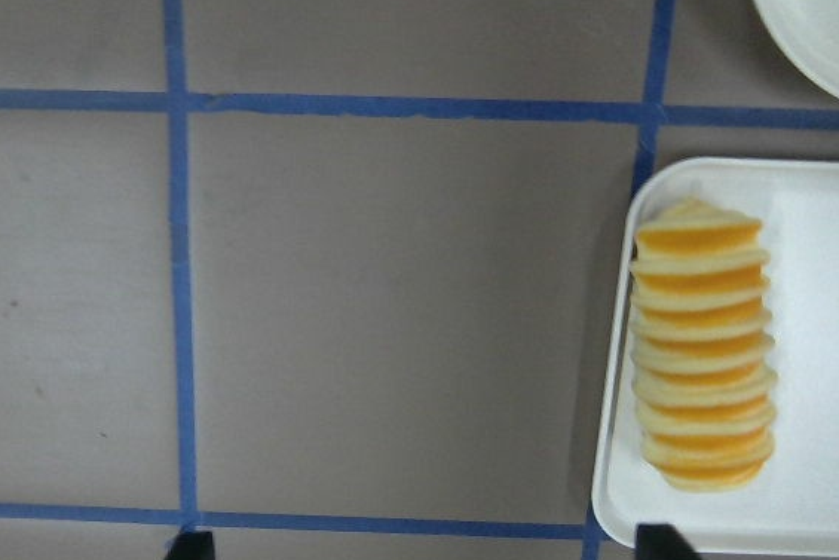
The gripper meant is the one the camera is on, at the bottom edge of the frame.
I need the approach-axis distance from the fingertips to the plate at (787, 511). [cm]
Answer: Around 22.9 cm forward.
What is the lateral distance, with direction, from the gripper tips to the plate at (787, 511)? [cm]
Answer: Just about 22.9 cm to the right.
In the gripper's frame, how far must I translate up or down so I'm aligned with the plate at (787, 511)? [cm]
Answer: The gripper should go 9.3 cm down.
